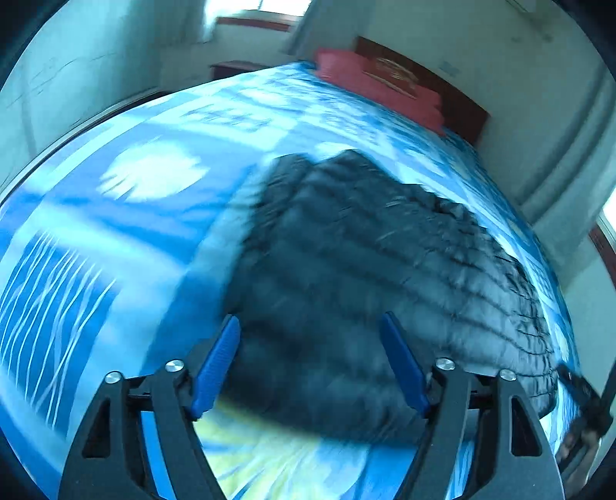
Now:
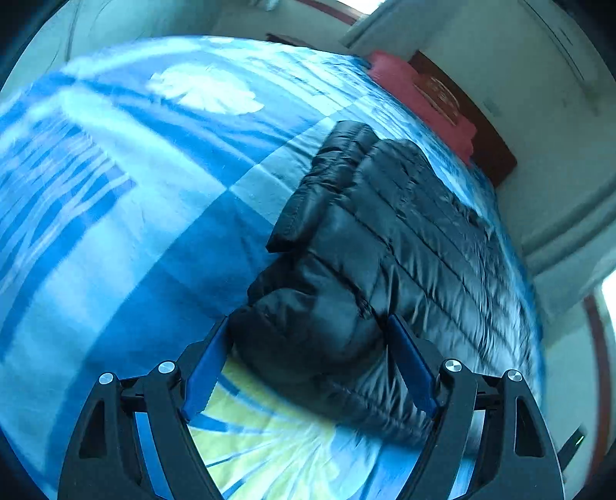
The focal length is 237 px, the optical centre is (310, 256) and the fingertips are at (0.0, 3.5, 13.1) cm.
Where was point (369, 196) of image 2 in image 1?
[290, 251]
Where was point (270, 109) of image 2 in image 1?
[210, 170]
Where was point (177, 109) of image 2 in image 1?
[132, 205]
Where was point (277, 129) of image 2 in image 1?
[218, 192]
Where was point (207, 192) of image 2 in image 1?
[172, 278]
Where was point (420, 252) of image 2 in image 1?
[351, 286]
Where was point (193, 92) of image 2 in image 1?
[142, 181]
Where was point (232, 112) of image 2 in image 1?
[177, 190]
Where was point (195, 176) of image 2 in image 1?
[159, 266]
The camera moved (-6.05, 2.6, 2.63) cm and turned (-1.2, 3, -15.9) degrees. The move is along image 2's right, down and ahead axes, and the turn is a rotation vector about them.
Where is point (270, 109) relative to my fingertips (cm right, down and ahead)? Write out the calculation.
Match in image 1: (210, 170)
Lens distortion: large, but it has little effect on this depth
Without the rotation = (210, 170) rotated by (1.2, -3, 15.9) degrees = (223, 136)
Disparity in x = 223 − 270 = -47 px
Pixels from centre = 223 − 310 = -87 px
Depth = (focal length × move right − pixels from centre × move ahead) ÷ disparity = (237 × (-6.05) − (-87) × 2.63) ÷ (-47) = (-1433.85 − (-228.81)) ÷ (-47) = -1205.04 ÷ (-47) = 25.6 cm
Right of the camera ≈ -5.2 cm
Down from the camera ≈ -18.9 cm
Offset = (right, down, depth) − fingertips = (-5.2, -18.9, 25.6) − (0.0, 3.5, 13.1) = (-5.2, -22.4, 12.5) cm
Between the fingers? no
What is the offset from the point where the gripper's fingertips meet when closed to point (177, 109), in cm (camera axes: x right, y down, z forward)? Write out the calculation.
Match in image 1: (132, 205)
Lens distortion: too large to triangulate
Estimated depth ≈ 17.2 cm
Right of the camera ≈ -13.2 cm
Down from the camera ≈ -14.5 cm
Offset = (right, down, depth) − fingertips = (-13.2, -14.5, 17.2) − (0.0, 3.5, 13.1) = (-13.2, -18.0, 4.1) cm
Between the fingers? no
